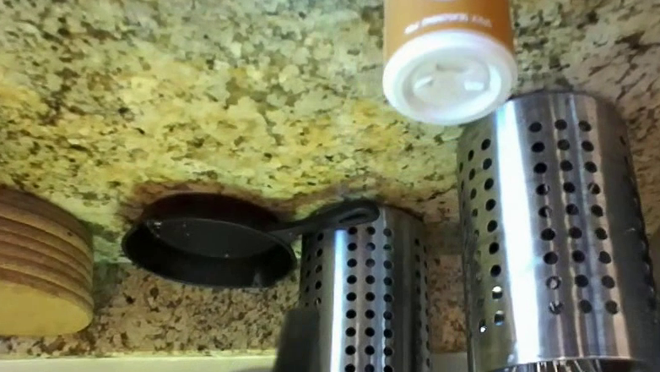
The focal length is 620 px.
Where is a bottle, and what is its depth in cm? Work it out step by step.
Location: (450, 56)
Endpoints: (384, 49), (513, 49)
Apparent span = 513 - 384 = 129 px
Real span ≈ 4.7 cm
Depth = focal length × real span / apparent span = 620 × 4.7 / 129 = 22.6 cm
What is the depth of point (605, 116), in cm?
40.0
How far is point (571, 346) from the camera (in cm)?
33.5
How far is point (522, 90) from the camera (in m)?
0.406
